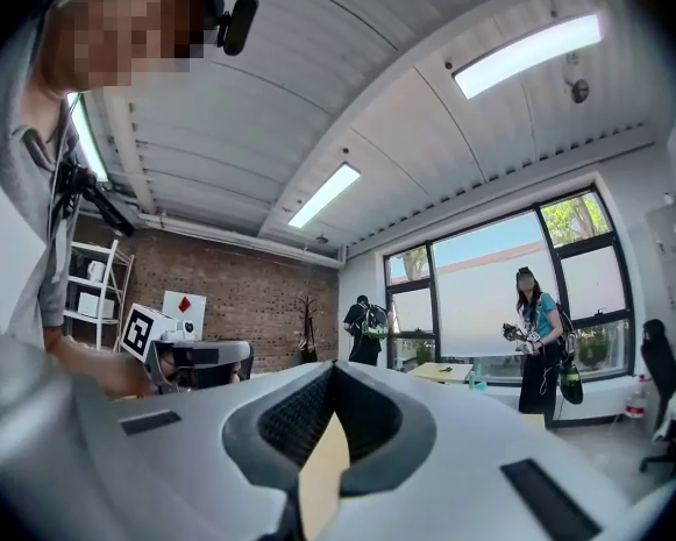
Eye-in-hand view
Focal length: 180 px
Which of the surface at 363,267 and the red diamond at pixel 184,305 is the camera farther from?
The surface at 363,267.
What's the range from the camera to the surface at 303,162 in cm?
153 cm.
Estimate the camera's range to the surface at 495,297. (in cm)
188 cm.
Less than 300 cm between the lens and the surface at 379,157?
Yes.
